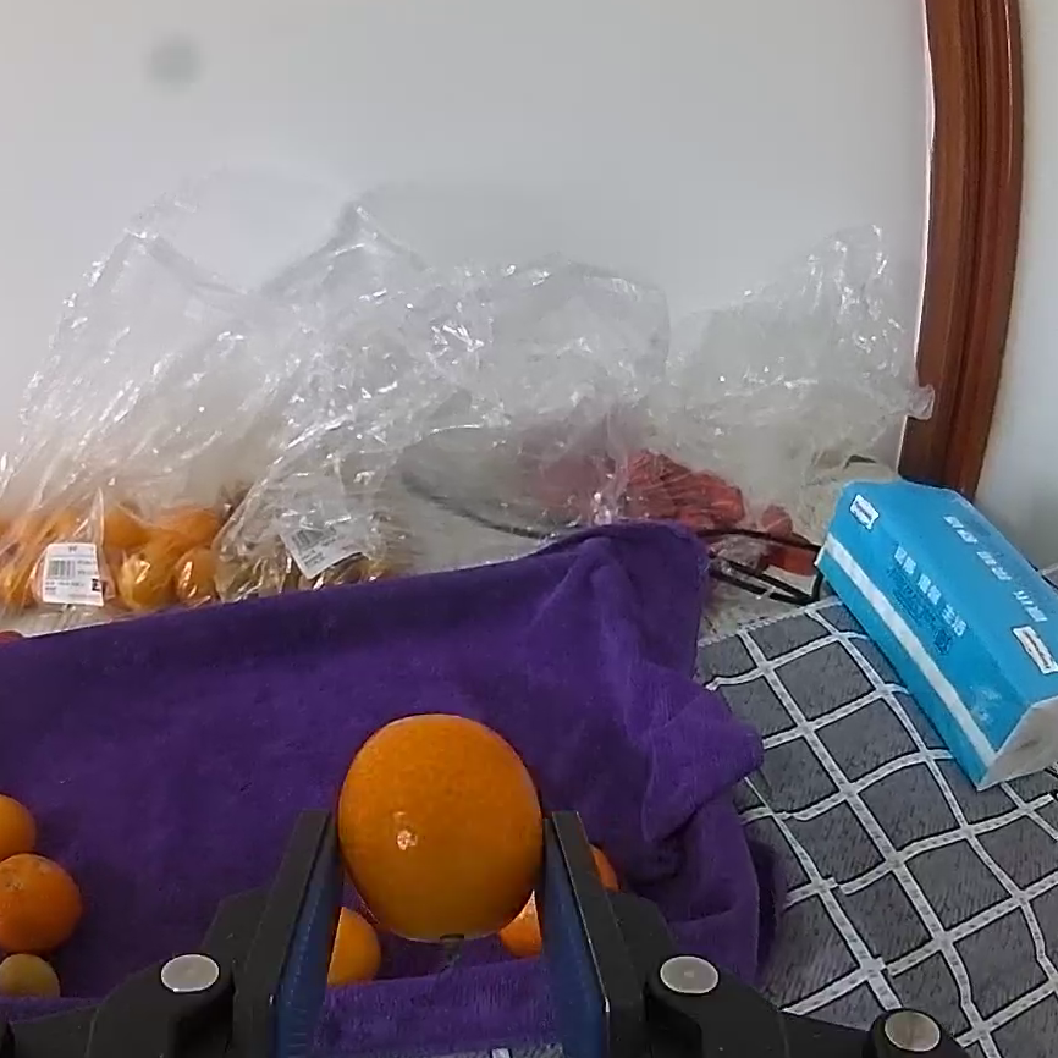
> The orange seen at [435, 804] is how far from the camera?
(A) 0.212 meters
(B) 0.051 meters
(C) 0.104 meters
C
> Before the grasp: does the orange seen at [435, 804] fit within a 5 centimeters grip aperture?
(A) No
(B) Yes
B
